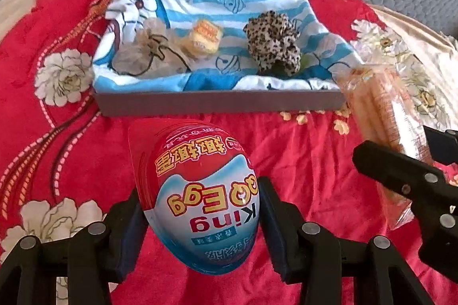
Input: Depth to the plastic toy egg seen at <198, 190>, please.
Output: Roughly 3.3in.
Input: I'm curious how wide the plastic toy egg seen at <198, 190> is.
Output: I'd estimate 1.8in.
